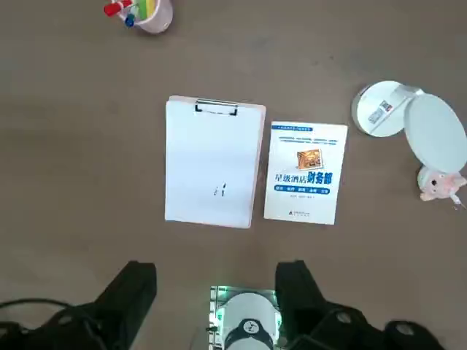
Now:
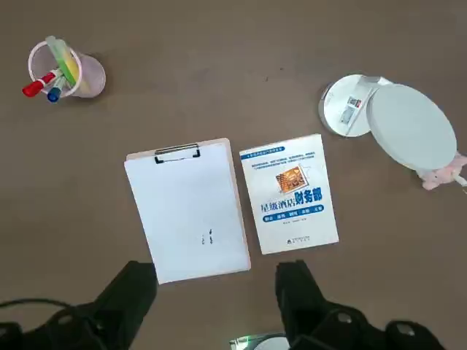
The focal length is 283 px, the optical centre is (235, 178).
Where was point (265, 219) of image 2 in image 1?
[275, 188]
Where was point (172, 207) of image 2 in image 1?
[197, 154]
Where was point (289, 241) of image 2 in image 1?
[290, 213]
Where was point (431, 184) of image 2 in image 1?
[428, 196]
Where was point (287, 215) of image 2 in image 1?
[296, 189]
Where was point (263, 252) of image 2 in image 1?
[265, 216]
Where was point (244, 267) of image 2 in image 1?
[244, 225]
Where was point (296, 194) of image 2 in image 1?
[310, 173]
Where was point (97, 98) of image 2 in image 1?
[160, 35]
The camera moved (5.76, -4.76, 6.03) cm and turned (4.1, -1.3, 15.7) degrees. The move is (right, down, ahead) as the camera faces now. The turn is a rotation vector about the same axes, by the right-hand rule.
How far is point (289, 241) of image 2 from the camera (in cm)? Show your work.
In image 1: (290, 213)
Lens distortion: small
Without the rotation = (290, 213) rotated by (-4.1, 1.3, -15.7) degrees = (308, 216)
Disparity in y = 216 - 241 = -25 px
Pixels from centre = 216 - 178 = 38 px
Depth = (focal length * move down - pixels from centre * move ahead) / disparity = (283 * (-4.76) - 38 * 6.03) / (-25) = (-1347.08 - 229.14) / (-25) = -1576.22 / (-25) = 63.0 cm
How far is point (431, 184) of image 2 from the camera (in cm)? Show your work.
In image 1: (428, 196)
Lens distortion: small
Without the rotation = (428, 196) rotated by (-4.1, 1.3, -15.7) degrees = (438, 162)
Disparity in y = 162 - 184 = -22 px
Pixels from centre = 162 - 178 = -16 px
Depth = (focal length * move down - pixels from centre * move ahead) / disparity = (283 * (-4.76) - (-16) * 6.03) / (-22) = (-1347.08 - (-96.48)) / (-22) = -1250.6 / (-22) = 56.8 cm
